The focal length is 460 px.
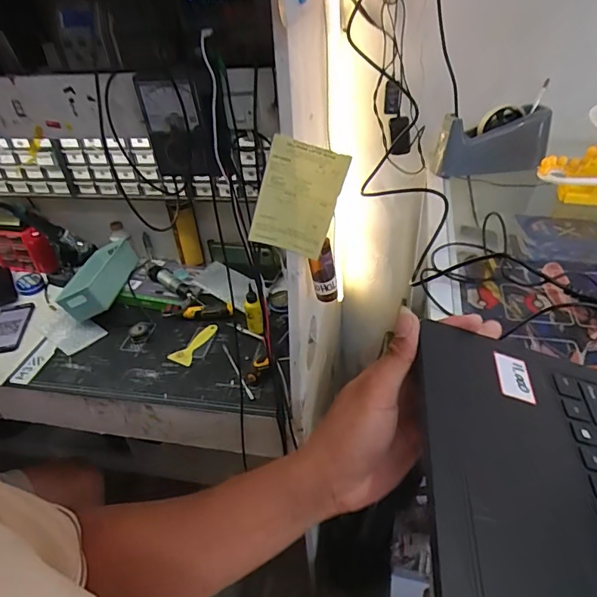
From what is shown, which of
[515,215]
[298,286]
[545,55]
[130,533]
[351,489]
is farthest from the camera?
[515,215]

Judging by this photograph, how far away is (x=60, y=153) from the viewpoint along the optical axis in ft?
2.842

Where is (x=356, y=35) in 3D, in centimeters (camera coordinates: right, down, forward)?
(10.4, -47.4, 83.2)

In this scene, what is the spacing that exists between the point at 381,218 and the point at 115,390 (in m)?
0.670

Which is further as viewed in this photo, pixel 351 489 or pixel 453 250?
pixel 453 250

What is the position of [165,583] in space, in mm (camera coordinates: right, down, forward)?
(-101, 215, 348)

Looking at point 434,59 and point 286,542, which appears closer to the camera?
point 286,542

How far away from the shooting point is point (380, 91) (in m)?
0.888

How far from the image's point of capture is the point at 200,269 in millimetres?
1106

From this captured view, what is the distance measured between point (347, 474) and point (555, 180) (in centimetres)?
64.4

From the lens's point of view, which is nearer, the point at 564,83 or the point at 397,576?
the point at 564,83

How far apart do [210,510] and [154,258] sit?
89.9cm

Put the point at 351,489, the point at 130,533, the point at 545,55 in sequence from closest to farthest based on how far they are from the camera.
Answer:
the point at 351,489 < the point at 130,533 < the point at 545,55

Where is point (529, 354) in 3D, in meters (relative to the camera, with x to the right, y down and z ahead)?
(0.175, 0.042, 0.350)

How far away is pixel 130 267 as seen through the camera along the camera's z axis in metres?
1.053

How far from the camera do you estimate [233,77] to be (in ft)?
1.973

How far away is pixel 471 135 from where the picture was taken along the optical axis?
0.854 m

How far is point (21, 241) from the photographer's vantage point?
1083 millimetres

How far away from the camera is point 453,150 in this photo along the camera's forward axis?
2.721ft

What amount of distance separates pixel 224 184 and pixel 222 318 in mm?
286

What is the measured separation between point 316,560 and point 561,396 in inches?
41.65

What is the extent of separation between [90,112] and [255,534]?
602 mm

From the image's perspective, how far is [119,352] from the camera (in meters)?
0.933
